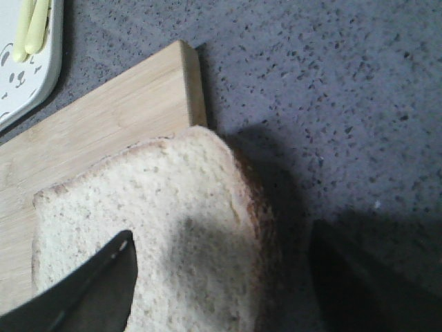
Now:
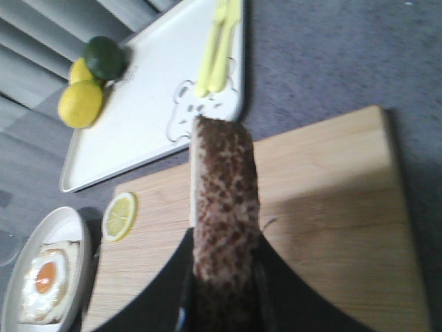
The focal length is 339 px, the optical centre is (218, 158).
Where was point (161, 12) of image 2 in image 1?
out of view
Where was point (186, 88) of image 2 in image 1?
[8, 53]
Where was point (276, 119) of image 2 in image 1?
[96, 76]
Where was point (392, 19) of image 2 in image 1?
out of view
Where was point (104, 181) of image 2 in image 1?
out of view
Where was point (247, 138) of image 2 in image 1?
moved
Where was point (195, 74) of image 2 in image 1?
[17, 34]
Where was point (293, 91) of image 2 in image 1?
[112, 39]
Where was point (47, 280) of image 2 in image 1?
out of view
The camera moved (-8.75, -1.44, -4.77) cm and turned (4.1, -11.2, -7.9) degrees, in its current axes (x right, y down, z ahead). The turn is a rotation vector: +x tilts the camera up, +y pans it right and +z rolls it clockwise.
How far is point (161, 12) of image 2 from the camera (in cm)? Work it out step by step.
Match in image 1: out of view, so can't triangulate
Estimated depth ~ 61.8 cm
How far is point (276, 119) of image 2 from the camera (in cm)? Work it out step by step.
Match in image 1: (96, 76)
Lens distortion: small
Corrected for the turn = (96, 76) rotated by (-4.1, 11.2, 7.9) degrees = (178, 94)
Disparity in x = 178 - 276 = -98 px
Pixels from centre = 178 - 218 = -40 px
Depth = (focal length * move right - pixels from centre * move ahead) / disparity = (339 * (-8.75) - (-40) * (-4.77)) / (-98) = (-2966.25 - 190.8) / (-98) = -3157.05 / (-98) = 32.2 cm
